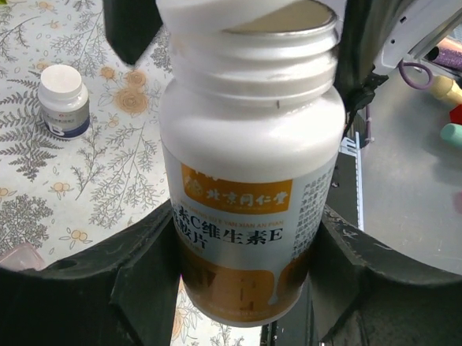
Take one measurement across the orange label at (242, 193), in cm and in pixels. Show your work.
Physical size ≈ 2.6 cm
Opposite edges: (183, 185), (288, 200)
Apparent size = √((288 − 183)² + (200 − 185)²) = 106 px
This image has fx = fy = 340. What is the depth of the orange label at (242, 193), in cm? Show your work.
Distance from the camera = focal length × physical size ÷ apparent size = 340 × 2.6 ÷ 106 = 8.3 cm
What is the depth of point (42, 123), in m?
0.415
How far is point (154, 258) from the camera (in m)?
0.096
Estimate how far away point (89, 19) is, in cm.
51.7
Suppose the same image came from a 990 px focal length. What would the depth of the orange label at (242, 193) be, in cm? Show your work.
Distance from the camera = focal length × physical size ÷ apparent size = 990 × 2.6 ÷ 106 = 24.3 cm
